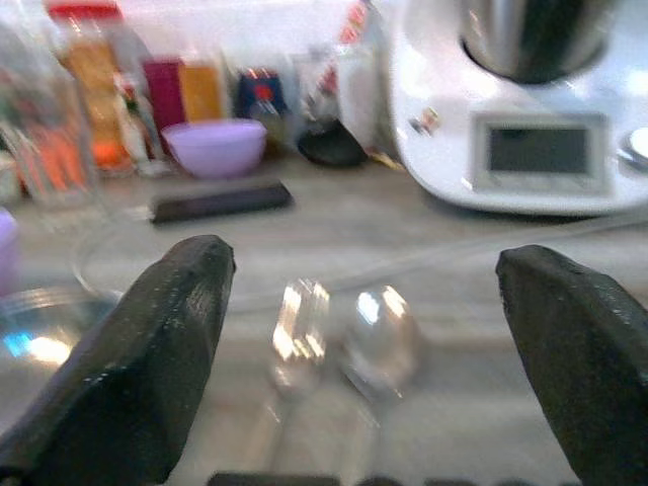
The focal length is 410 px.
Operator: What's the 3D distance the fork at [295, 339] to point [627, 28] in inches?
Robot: In the real scene, the fork at [295, 339] and point [627, 28] are separated by 17.8 in, point to point.
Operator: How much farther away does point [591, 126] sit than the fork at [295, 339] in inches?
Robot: Subtracting the depth of the fork at [295, 339] from that of point [591, 126] gives 5.5 in.
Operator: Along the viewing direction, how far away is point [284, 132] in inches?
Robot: The estimated depth of point [284, 132] from the camera is 26.8 in.
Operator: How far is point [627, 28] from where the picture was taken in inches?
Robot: Point [627, 28] is at a depth of 16.2 in.
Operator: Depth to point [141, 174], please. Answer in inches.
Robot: The estimated depth of point [141, 174] from the camera is 24.7 in.
